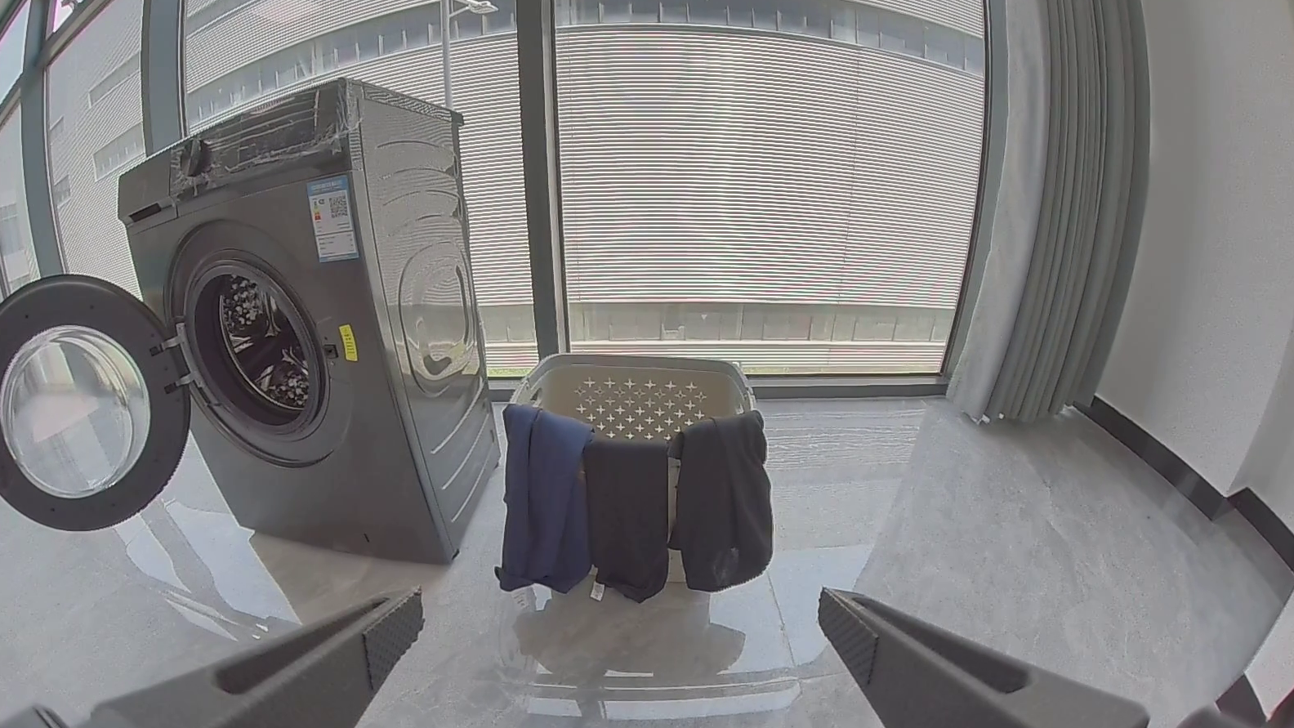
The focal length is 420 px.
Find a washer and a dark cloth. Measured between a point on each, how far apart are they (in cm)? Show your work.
Washer: at (306, 330), depth ~ 56.4 cm
Dark cloth: at (725, 492), depth ~ 56.3 cm
Difference in the image plane ~ 66.7 cm
Depth difference = 56.4 - 56.3 = 0.1 cm
Straight-line distance = sqrt(difference in the image plane**2 + depth difference**2) = sqrt(66.7**2 + 0.1**2) = 66.7 cm
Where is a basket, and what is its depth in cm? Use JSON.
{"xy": [627, 395], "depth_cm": 84.8}
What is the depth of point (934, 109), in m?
1.009
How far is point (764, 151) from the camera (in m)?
1.120
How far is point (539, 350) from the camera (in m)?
1.250
